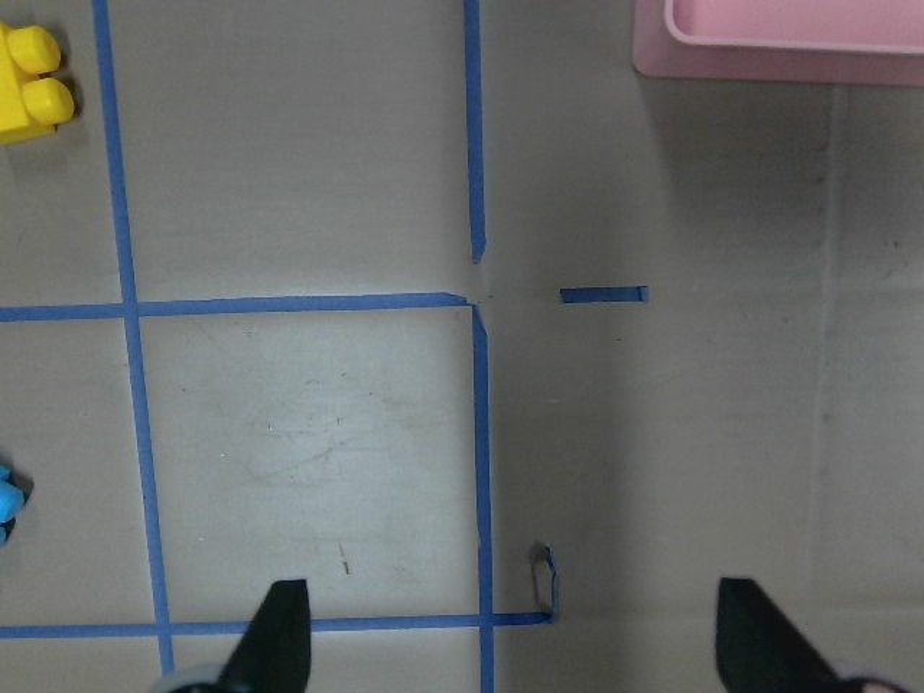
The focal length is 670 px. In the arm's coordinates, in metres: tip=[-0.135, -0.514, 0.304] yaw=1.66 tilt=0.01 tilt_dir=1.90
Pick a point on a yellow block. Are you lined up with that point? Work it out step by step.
Yellow block: pixel (29, 81)
Where the gripper would land: (480, 382)
Error right in the image ~ -0.280 m
Error up in the image ~ 0.201 m
Image right, in the arm's axes = (cos(yaw), sin(yaw)) = (cos(1.66), sin(1.66)) = (-0.089, 0.996)
Image up, in the arm's axes = (-sin(yaw), cos(yaw)) = (-0.996, -0.089)
Move = error right * image right + error up * image up = -0.280 * (-0.089, 0.996) + 0.201 * (-0.996, -0.089) = (-0.175, -0.297) m
New position = tip + move = (-0.135, -0.514) + (-0.175, -0.297) = (-0.310, -0.811) m
Distance to move = sqrt((-0.175)**2 + (-0.297)**2) = 0.345 m
Lined up (within 0.02 m)? 0.345 >= 0.02, so no
